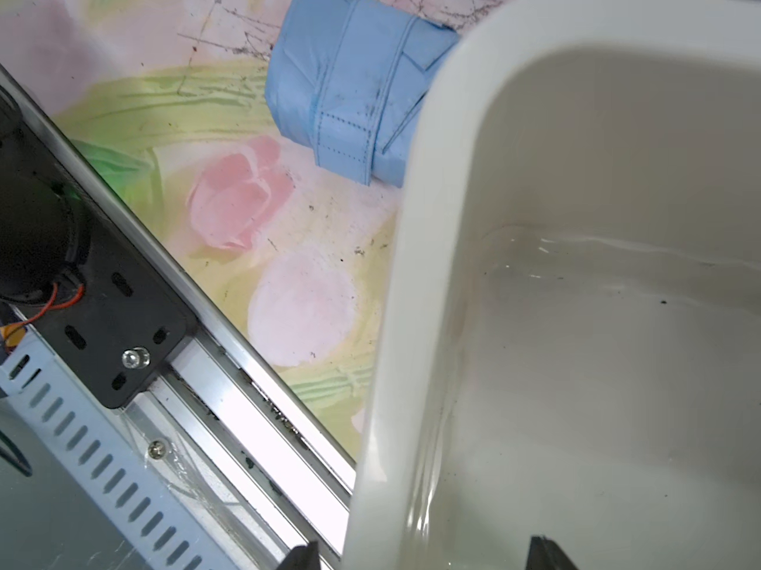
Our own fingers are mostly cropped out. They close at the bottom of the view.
- How much should the hand move up or down, in its own frame, to line up with the storage box located at column 433, row 240? Give it in cm. Just the number. Positive means up.
= 7.0
- How far sideways must you move the gripper to be aligned with the storage box located at column 433, row 240? Give it in cm. Just the number. Count right as positive.
= 0.2
- Along the gripper's axis, how far is the storage box located at column 433, row 240 ahead of the jaws? Give it in cm. Just the number.
= 1.6
